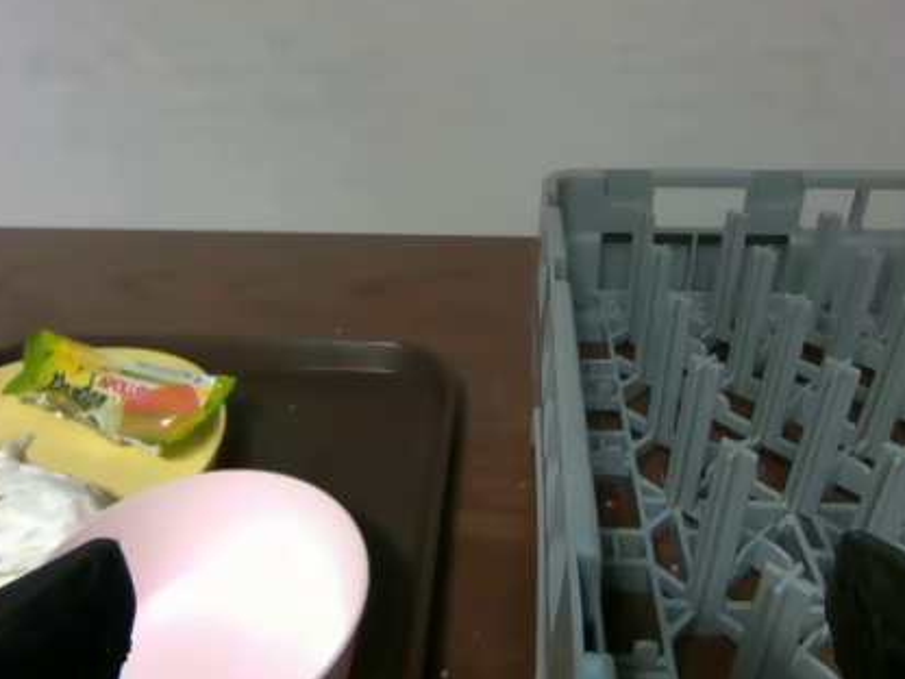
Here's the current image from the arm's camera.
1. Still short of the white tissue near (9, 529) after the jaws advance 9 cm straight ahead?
yep
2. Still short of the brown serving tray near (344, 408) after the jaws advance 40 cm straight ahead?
nope
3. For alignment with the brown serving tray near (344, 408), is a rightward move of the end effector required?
nope
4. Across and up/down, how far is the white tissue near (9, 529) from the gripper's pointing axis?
left by 18.8 cm, down by 11.9 cm
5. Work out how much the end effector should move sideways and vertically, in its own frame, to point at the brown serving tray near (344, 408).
left by 7.0 cm, down by 13.0 cm
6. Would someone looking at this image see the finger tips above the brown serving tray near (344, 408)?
nope
